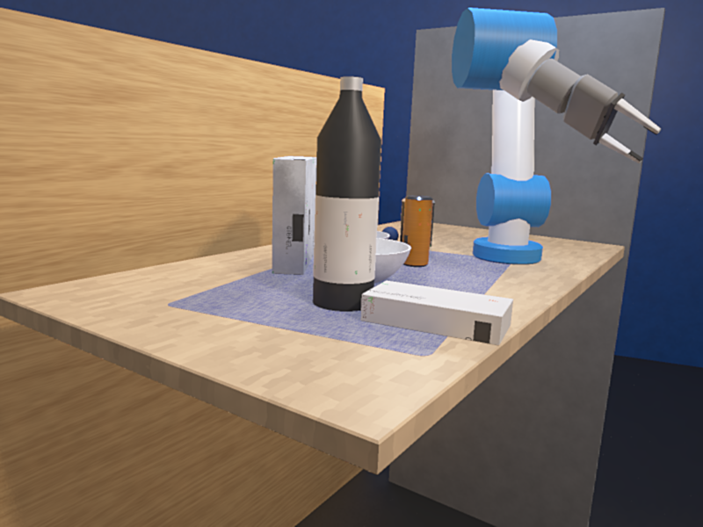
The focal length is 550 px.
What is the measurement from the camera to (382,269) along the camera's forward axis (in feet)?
2.88

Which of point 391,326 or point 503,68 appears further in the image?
point 503,68

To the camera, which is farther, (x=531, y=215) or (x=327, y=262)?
(x=531, y=215)

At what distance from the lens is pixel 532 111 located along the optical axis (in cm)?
113.1

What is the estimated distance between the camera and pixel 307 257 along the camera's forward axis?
3.291ft

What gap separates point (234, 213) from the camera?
1.29m

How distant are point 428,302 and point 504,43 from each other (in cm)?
37.9

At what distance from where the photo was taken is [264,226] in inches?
54.51

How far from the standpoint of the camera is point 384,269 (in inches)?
34.64

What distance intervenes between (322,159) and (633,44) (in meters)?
1.02

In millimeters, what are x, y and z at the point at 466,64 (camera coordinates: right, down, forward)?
(165, -286, 789)

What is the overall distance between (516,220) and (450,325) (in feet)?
1.75

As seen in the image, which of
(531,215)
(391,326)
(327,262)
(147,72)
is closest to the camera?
(391,326)

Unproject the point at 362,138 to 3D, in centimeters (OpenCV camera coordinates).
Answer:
(1.4, -16.2, 71.0)

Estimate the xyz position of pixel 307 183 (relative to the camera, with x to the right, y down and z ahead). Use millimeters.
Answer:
(-76, -138, 945)

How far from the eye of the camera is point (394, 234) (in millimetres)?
1264

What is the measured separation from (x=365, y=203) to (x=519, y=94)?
28.0cm

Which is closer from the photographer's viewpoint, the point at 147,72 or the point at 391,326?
the point at 391,326

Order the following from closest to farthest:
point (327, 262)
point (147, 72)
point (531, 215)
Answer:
point (327, 262) < point (147, 72) < point (531, 215)

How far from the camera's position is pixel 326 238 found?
74.1 cm

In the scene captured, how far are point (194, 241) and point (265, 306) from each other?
0.51 metres

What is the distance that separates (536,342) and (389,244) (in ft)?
2.58

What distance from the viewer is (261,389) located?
20.00 inches
